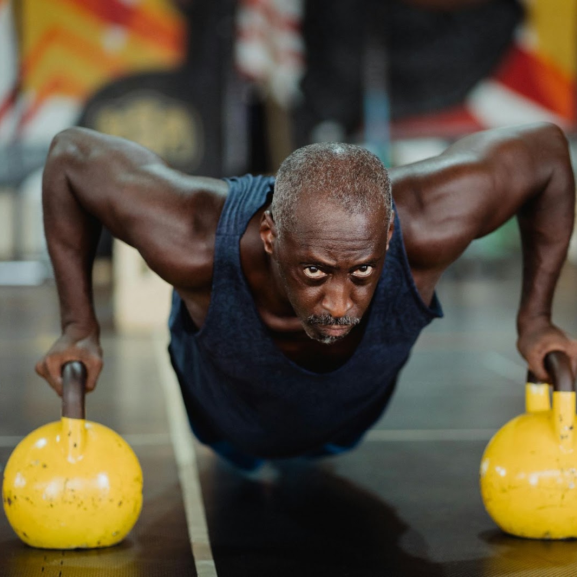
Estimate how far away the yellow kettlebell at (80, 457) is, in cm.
206.4
